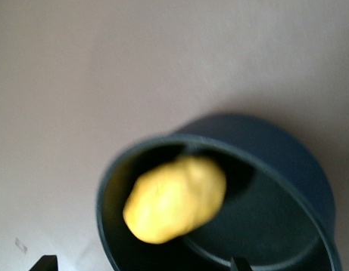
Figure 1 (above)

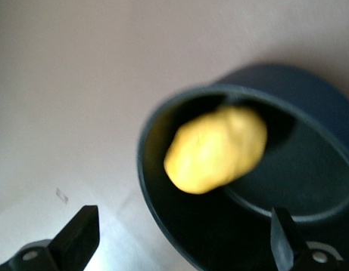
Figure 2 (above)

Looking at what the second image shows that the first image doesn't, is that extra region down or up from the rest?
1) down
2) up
1) down
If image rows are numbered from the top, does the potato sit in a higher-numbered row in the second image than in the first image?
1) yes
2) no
2) no
